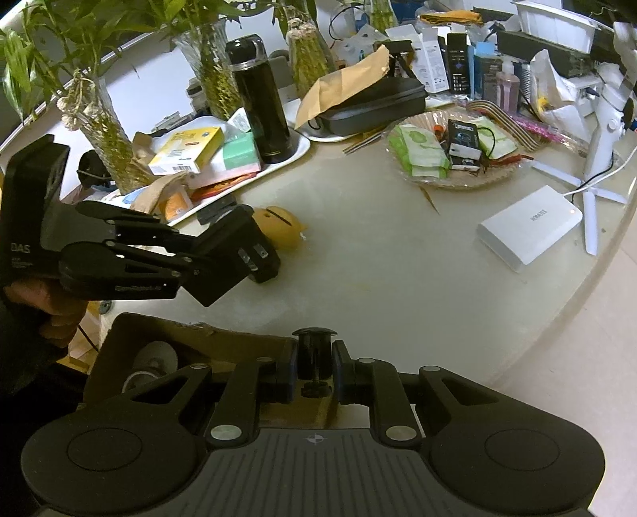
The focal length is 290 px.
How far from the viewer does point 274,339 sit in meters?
0.22

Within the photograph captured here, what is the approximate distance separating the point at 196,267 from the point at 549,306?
1.152 feet

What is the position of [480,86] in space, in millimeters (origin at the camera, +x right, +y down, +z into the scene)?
(368, -421, 488)

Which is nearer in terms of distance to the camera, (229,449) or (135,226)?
(229,449)

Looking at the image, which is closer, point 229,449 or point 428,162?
point 229,449

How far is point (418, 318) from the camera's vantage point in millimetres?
284

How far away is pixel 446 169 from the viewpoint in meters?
0.39

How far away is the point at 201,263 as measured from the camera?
23.4cm

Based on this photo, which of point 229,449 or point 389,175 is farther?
point 389,175

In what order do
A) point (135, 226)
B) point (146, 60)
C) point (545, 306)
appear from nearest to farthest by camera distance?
point (135, 226), point (545, 306), point (146, 60)

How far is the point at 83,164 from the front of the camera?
661 millimetres

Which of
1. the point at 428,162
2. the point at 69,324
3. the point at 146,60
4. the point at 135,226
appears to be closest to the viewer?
the point at 69,324

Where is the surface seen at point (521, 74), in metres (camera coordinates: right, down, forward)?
(0.430, -0.419, 0.399)

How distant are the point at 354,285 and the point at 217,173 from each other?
32.5cm

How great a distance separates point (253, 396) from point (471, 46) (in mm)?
753

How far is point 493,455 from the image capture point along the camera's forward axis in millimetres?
44

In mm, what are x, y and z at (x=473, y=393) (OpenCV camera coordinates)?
(46, 34, 73)

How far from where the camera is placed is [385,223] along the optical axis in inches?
14.63

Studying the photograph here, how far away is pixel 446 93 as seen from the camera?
0.56m

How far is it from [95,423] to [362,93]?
0.56 meters

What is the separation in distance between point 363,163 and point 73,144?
42.55 inches

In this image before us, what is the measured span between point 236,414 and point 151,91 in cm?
117.2

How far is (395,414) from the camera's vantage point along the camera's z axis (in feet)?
0.21
